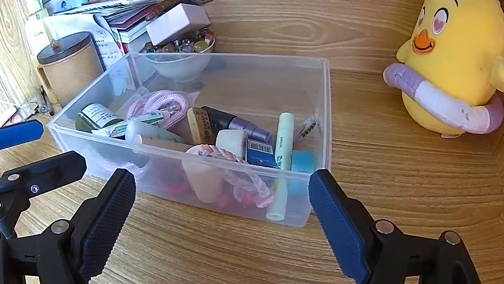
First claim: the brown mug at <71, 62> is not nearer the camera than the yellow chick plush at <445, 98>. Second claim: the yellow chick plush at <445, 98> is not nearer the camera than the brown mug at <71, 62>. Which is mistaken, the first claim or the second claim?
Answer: the second claim
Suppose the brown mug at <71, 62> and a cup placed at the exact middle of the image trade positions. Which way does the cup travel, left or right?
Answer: left
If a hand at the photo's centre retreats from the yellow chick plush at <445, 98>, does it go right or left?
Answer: left
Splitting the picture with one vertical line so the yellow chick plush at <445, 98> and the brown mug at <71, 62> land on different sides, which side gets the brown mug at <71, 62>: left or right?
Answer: left
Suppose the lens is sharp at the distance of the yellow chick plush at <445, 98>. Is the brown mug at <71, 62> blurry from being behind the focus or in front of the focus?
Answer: behind the focus
